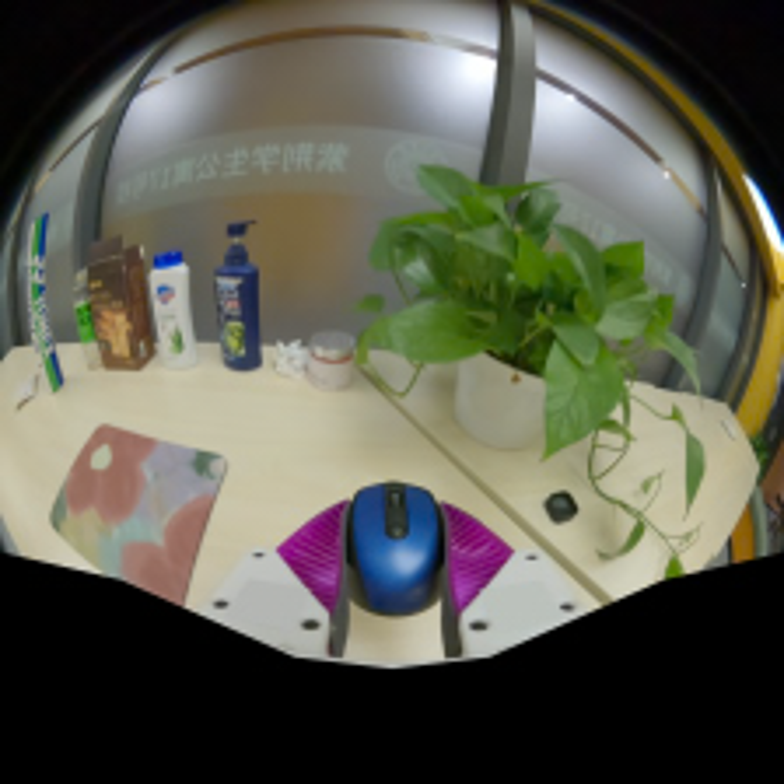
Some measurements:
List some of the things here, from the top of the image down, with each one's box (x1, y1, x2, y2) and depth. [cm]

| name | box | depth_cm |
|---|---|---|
| green potted plant | [357, 164, 704, 578] | 30.2 |
| dark blue pump bottle | [214, 220, 262, 371] | 37.8 |
| white bottle | [150, 252, 196, 368] | 35.3 |
| white jar | [304, 332, 354, 392] | 42.8 |
| crumpled white tissue | [276, 340, 308, 378] | 47.7 |
| small black square object | [546, 490, 578, 522] | 30.8 |

